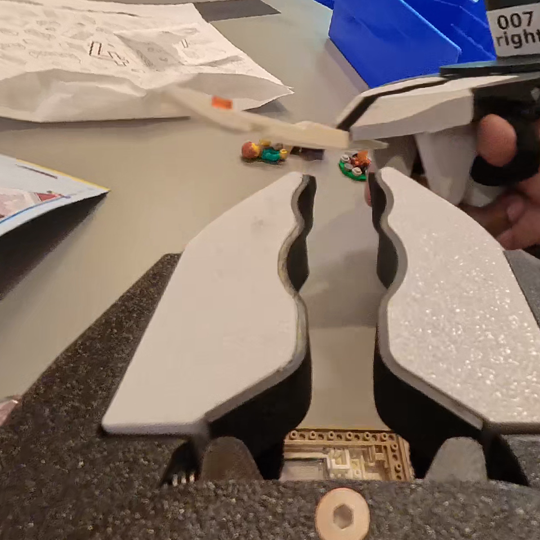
Operator: What is the depth value of the white paper bag @ (50,49)?
Robot: 35.1 cm
Operator: Can you tell how far the grey table @ (168,196) is from the camera?
Robot: 29.0 cm
Operator: Please report the distance between the lens and point (282,414).
Robot: 7.7 cm
Operator: What's the straight distance from the white paper bag @ (50,49) over to the grey table @ (168,196)?
Robot: 16.6 cm
Operator: Along the viewing direction, how far away is point (187,181)?
Robot: 30.2 cm
Operator: Depth comparison between point (337,43) and point (343,307): which is farther?
Robot: Point (337,43)
